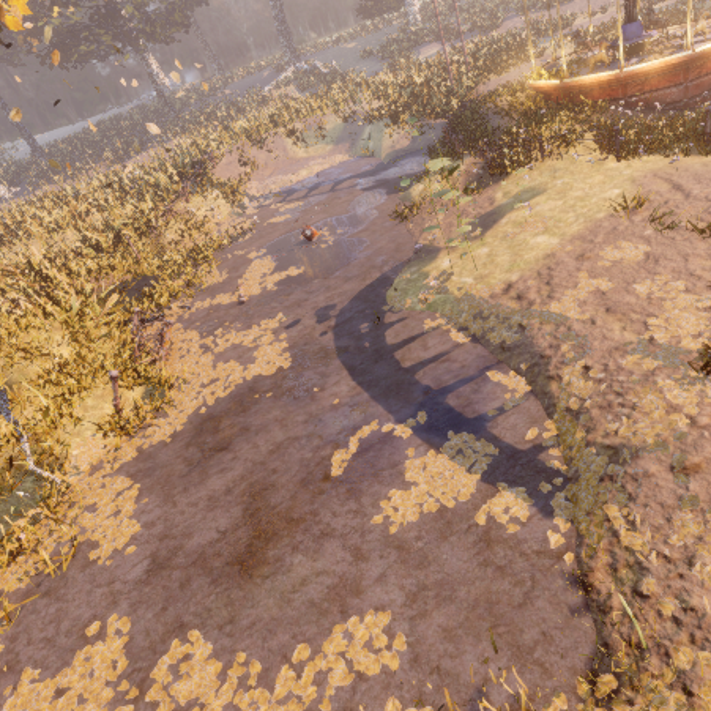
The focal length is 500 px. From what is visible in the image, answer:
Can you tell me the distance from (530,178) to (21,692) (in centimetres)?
1334

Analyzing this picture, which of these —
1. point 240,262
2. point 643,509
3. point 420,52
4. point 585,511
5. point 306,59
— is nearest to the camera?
point 643,509

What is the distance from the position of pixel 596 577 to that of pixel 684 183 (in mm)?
9017

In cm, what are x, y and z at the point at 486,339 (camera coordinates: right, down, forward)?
(231, -30, 862)

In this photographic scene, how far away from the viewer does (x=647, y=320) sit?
22.5 ft

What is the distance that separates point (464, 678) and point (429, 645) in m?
0.45

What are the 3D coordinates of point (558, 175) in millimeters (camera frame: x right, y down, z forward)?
(5323, -4713, 12342)

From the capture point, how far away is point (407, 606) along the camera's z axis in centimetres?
547

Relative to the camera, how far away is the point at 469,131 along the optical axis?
59.3 feet

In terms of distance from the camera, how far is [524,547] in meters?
5.47

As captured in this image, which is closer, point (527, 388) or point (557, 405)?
point (557, 405)

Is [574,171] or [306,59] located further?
[306,59]

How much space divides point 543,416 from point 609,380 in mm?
1010

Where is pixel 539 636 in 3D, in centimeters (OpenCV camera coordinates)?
(173, 257, 475)

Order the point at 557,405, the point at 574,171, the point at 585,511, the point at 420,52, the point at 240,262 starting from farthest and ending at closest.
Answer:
the point at 420,52
the point at 240,262
the point at 574,171
the point at 557,405
the point at 585,511

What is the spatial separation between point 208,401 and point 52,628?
13.7 ft

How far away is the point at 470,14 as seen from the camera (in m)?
40.8

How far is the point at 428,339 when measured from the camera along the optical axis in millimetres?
9357

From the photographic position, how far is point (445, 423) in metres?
7.42

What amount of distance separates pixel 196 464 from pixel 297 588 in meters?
3.36

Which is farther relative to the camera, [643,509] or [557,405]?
[557,405]

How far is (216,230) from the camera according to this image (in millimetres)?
21309

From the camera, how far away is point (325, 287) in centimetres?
1288
